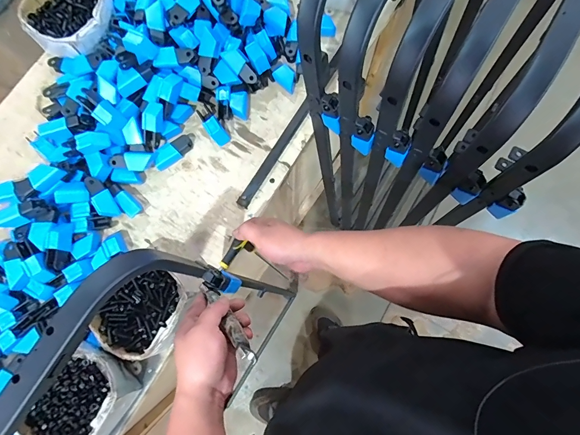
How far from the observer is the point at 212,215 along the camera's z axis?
665 millimetres

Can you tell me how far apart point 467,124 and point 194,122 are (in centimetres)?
52.2

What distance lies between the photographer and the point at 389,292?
0.42 m

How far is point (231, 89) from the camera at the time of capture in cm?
69.3

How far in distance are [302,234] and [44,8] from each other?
30.64 inches

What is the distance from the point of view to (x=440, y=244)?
1.199 feet

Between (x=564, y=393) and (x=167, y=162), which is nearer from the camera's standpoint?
(x=564, y=393)

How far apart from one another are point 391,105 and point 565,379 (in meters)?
0.37

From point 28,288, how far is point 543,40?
872 mm

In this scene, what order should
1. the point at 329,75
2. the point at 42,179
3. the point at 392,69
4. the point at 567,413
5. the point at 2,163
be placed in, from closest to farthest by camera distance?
the point at 567,413 → the point at 392,69 → the point at 329,75 → the point at 42,179 → the point at 2,163

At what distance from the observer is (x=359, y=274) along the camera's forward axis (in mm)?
431

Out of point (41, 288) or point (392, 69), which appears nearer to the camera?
point (392, 69)

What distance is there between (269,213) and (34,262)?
1.650 feet

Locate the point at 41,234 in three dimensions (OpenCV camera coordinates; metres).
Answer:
(-0.459, 0.032, 0.613)

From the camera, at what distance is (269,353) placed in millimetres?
1319

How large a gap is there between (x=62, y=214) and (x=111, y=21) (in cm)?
42.6

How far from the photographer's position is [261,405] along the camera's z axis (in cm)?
124.6

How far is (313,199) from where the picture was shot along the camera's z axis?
1401 mm

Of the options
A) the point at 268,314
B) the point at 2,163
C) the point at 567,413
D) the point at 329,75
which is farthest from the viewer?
the point at 268,314

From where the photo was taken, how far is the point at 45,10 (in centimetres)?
72.7

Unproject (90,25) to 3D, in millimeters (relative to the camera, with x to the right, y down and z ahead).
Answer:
(-414, -399, 688)

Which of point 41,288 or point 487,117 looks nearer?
point 487,117

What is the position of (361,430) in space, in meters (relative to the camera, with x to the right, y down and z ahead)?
(0.058, 0.175, 0.271)
